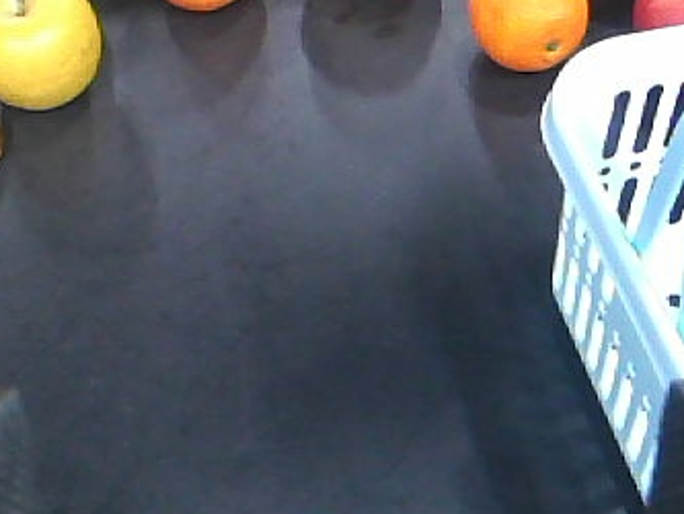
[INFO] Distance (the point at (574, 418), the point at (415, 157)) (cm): 18.7
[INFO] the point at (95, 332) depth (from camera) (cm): 54.0
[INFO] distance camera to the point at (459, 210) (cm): 58.7
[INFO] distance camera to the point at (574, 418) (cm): 51.1
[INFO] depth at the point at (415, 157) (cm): 61.3
